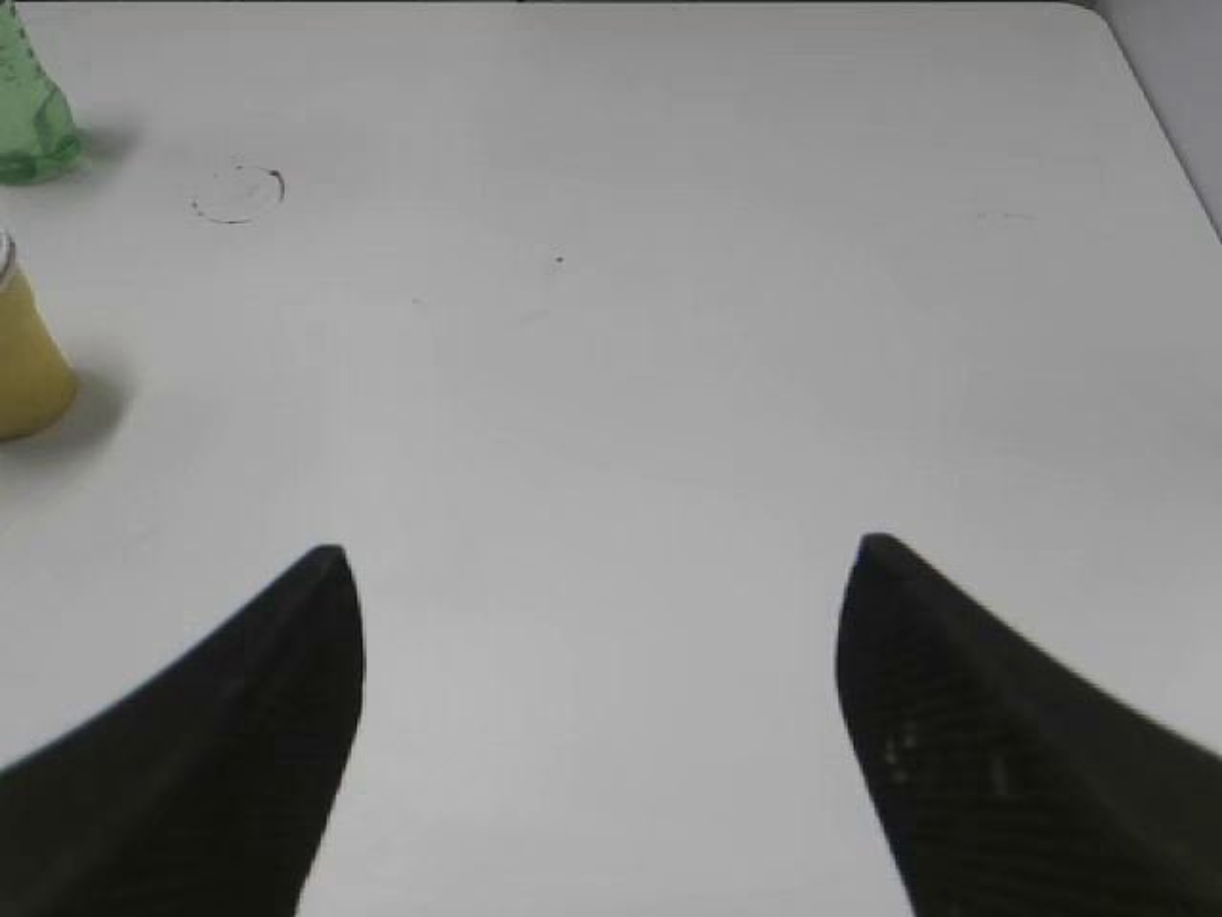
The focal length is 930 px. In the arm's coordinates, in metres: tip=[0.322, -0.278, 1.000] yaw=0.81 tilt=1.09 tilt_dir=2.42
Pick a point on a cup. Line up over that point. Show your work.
Cup: pixel (23, 373)
Going straight down, the gripper lands: below the image
Gap right in the image ≈ -0.259 m
Gap up in the image ≈ 0.216 m
Image right, in the arm's axes = (cos(yaw), sin(yaw)) = (cos(0.81), sin(0.81)) = (0.689, 0.724)
Image up, in the arm's axes = (-sin(yaw), cos(yaw)) = (-0.724, 0.689)
Move = gap right · image right + gap up · image up = -0.259 · (0.689, 0.724) + 0.216 · (-0.724, 0.689) = (-0.335, -0.039) m
New position = tip + move = (0.322, -0.278) + (-0.335, -0.039) = (-0.013, -0.317) m
Length of the move = √((-0.335)² + (-0.039)²) = 0.337 m
Lined up before moving (within 0.02 m)? 0.337 ≥ 0.02, so no
